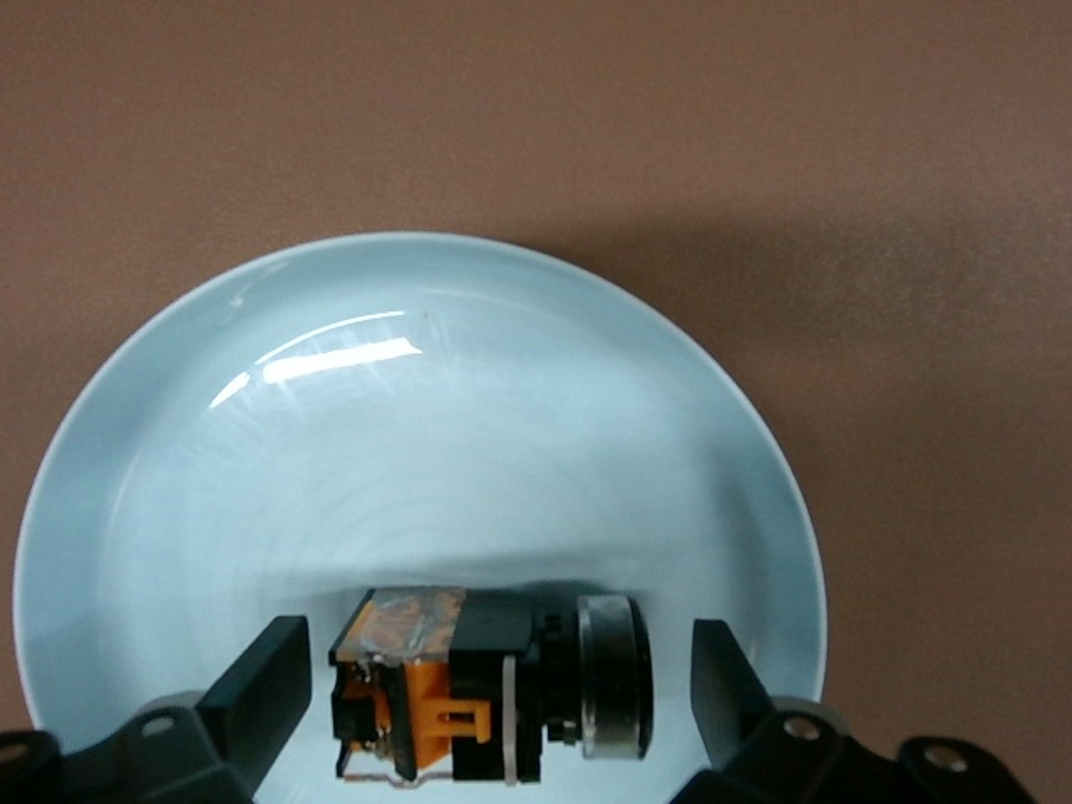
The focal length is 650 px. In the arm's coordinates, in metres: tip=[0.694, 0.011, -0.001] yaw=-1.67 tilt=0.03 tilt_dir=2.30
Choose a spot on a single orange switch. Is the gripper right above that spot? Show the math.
Single orange switch: pixel (486, 684)
Where the gripper would land: (500, 654)
Offset right in the image ≈ 0.000 m
Offset up in the image ≈ 0.011 m, ignoring height (the point only appears below the landing spot because of the viewpoint)
Image right, in the arm's axes = (cos(yaw), sin(yaw)) = (cos(-1.67), sin(-1.67)) = (-0.099, -0.995)
Image up, in the arm's axes = (-sin(yaw), cos(yaw)) = (0.995, -0.099)
Move = offset right · image right + offset up · image up = 0.000 · (-0.099, -0.995) + 0.011 · (0.995, -0.099) = (0.011, -0.001) m
Target = tip + move = (0.694, 0.011) + (0.011, -0.001) = (0.705, 0.010) m
Distance to move = √(0.011² + (-0.001)²) = 0.011 m
Lined up (within 0.02 m)? 0.011 < 0.02, so yes
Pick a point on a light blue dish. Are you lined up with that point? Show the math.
Light blue dish: pixel (421, 436)
Where the gripper would land: (500, 654)
Offset right in the image ≈ -0.017 m
Offset up in the image ≈ 0.058 m
Image right, in the arm's axes = (cos(yaw), sin(yaw)) = (cos(-1.67), sin(-1.67)) = (-0.099, -0.995)
Image up, in the arm's axes = (-sin(yaw), cos(yaw)) = (0.995, -0.099)
Move = offset right · image right + offset up · image up = -0.017 · (-0.099, -0.995) + 0.058 · (0.995, -0.099) = (0.059, 0.011) m
Target = tip + move = (0.694, 0.011) + (0.059, 0.011) = (0.753, 0.022) m
Distance to move = √(0.059² + 0.011²) = 0.060 m
Lined up (within 0.02 m)? 0.060 ≥ 0.02, so no
